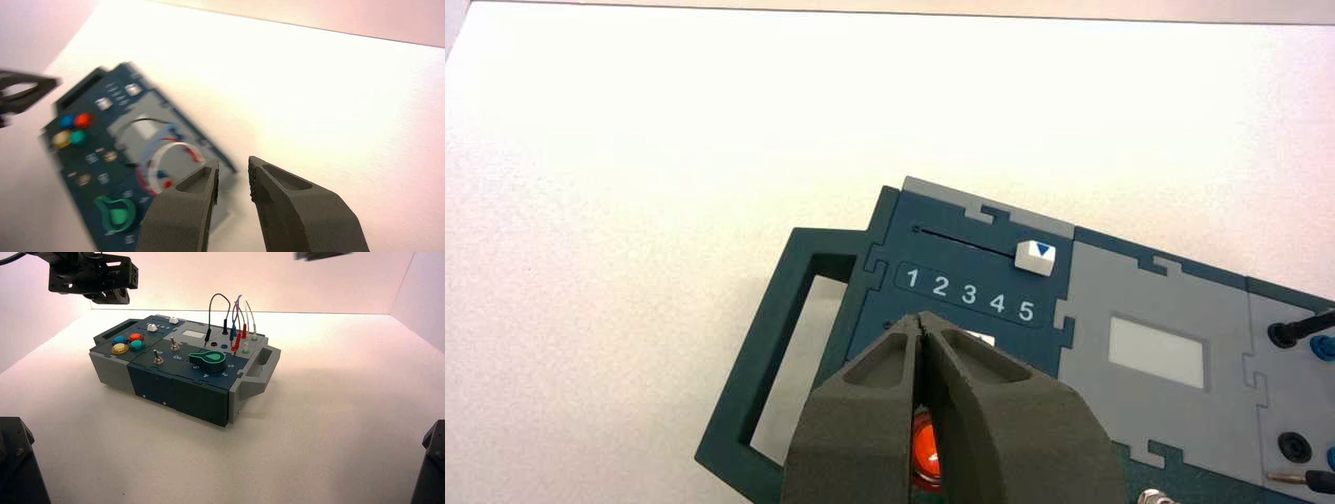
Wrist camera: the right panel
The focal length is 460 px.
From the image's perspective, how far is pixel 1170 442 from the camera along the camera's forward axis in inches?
8.03

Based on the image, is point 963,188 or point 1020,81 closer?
point 963,188

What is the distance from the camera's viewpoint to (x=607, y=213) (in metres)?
0.315

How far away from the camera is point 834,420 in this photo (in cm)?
6.2

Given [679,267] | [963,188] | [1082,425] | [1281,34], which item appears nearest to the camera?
[1082,425]

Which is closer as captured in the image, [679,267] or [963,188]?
[679,267]

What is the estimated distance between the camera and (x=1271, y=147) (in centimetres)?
40.5

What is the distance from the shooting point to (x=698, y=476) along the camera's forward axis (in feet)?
0.823

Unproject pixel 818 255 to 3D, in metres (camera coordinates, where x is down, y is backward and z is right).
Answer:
(0.002, -0.229, -0.035)

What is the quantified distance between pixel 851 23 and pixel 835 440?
43.2cm

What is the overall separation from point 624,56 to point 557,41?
0.058 meters

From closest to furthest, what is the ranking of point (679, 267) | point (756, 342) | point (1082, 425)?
point (1082, 425) → point (756, 342) → point (679, 267)

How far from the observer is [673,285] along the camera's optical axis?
0.972 feet

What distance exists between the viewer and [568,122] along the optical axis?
1.127 ft

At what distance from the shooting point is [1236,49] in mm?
456

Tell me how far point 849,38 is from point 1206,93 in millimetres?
340

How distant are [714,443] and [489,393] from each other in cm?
17.3

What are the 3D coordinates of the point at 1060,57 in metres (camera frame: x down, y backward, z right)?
(-0.185, -0.427, 0.163)

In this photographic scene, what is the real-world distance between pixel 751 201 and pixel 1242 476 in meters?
0.319

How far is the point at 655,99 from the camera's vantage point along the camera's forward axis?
14.17 inches

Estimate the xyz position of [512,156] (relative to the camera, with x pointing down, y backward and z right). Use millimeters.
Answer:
(-70, -327, -273)

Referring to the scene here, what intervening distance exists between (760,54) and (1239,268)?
16.75 inches

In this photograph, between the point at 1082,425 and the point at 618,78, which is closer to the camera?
the point at 1082,425
